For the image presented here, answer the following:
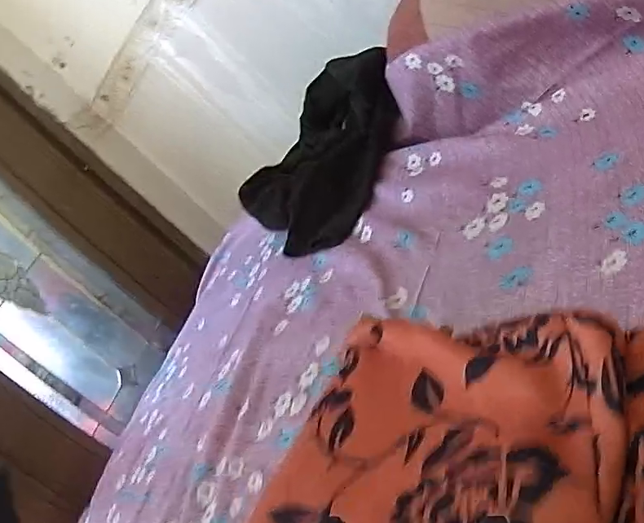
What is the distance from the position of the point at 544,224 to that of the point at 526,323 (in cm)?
16.0

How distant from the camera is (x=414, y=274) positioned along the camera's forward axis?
0.422 m

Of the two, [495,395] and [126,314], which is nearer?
[495,395]

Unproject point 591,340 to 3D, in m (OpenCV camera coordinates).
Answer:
(0.102, 0.026, 0.169)

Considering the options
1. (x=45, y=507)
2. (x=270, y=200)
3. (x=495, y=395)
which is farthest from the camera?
(x=45, y=507)

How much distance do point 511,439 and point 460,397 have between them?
48mm

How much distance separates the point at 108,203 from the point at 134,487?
895 millimetres

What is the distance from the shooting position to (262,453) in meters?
0.378

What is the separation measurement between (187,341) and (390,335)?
23.60 inches

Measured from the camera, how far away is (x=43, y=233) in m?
1.111

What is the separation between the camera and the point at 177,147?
128.0 centimetres

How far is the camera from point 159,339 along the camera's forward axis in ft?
4.023

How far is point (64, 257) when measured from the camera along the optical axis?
44.49 inches

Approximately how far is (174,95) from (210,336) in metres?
0.714

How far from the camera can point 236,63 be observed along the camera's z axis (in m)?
1.038

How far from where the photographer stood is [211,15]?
973mm

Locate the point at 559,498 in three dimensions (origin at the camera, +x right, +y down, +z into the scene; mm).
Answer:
(67, 65, 118)

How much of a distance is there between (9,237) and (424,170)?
3.259 feet

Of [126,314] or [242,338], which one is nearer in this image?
[242,338]

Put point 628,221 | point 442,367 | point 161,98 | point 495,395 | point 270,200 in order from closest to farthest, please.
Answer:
point 495,395 < point 442,367 < point 628,221 < point 270,200 < point 161,98

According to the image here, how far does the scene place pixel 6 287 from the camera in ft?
3.317

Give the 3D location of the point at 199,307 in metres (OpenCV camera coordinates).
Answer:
(-0.217, 0.073, 0.867)
